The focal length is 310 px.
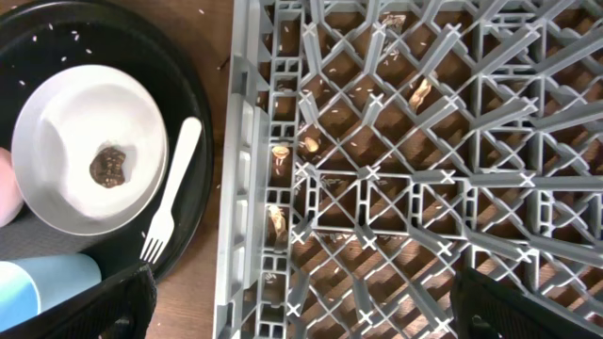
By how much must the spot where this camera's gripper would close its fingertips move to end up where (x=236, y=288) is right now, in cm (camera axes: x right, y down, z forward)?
(-5.1, 6.3, 15.5)

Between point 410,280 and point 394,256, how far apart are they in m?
0.041

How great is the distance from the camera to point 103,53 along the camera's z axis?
0.357m

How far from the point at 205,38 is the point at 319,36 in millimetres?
130

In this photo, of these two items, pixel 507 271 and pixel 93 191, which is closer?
pixel 507 271

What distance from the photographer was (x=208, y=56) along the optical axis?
1.130ft

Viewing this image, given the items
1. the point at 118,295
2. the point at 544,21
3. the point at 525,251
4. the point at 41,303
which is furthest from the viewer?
the point at 544,21

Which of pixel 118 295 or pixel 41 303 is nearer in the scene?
pixel 118 295

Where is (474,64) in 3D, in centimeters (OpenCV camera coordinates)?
(17.0, -10.2, 29.4)

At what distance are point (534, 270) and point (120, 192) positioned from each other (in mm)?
426

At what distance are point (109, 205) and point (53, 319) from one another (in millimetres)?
328

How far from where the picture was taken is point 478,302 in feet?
0.263

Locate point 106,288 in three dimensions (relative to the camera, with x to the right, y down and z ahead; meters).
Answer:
(-0.047, 0.029, 0.074)

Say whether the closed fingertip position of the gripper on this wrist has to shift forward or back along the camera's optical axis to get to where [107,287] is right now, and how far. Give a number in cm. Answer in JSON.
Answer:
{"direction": "back", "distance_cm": 2.1}

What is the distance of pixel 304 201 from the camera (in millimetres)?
309

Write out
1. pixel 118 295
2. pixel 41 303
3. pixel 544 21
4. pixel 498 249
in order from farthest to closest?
pixel 544 21 > pixel 41 303 > pixel 498 249 > pixel 118 295

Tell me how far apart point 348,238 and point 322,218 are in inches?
1.25

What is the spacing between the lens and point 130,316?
0.270ft

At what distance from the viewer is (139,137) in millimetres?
342

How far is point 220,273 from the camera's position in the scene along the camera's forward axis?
22.7cm

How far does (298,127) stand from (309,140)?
0.018 meters

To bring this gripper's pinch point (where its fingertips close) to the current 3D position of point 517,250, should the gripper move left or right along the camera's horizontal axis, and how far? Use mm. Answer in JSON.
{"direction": "right", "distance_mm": 154}

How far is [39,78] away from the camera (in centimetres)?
36.5

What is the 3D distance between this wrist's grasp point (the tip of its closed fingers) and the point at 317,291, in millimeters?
236

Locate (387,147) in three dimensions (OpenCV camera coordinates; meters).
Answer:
(0.088, -0.022, 0.303)

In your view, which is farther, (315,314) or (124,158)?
(124,158)

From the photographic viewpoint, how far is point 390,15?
0.313m
